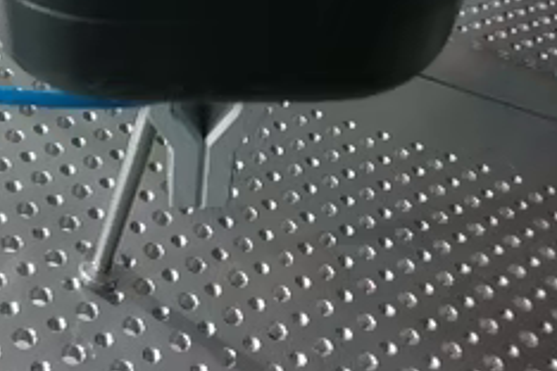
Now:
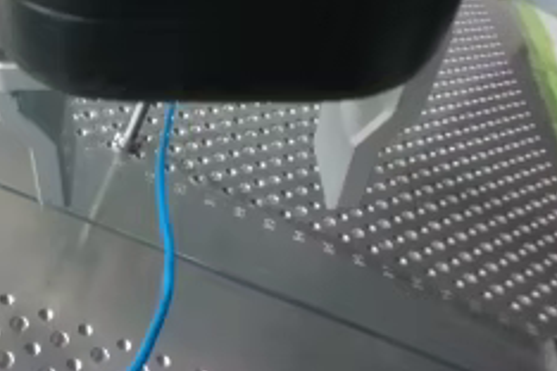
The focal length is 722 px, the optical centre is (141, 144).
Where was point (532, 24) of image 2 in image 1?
out of view
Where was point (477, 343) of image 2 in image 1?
[532, 90]
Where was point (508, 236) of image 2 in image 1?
out of view
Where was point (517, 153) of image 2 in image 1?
out of view
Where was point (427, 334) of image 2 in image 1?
[484, 81]
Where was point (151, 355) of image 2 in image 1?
hidden
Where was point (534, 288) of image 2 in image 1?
out of view
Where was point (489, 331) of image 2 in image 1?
[544, 82]
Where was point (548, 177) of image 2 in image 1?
out of view
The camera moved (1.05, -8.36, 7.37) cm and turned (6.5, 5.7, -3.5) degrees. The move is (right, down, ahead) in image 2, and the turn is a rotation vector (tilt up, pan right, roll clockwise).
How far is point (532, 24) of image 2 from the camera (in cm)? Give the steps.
In image 1: out of view, so can't triangulate
Depth by eye ≈ 89.8 cm
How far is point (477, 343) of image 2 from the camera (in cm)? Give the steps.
In image 1: (532, 90)
Lens distortion: small
Corrected for the turn = (532, 90) rotated by (-6.5, -5.7, 3.5) degrees = (443, 193)
Parallax in y = 193 - 343 = -150 px
Pixels from centre = 193 - 144 = 49 px
Depth = (focal length · move down - pixels from centre · move ahead) / parallax = (722 · (-8.36) - 49 · 7.37) / (-150) = (-6035.92 - 361.13) / (-150) = -6397.05 / (-150) = 42.6 cm
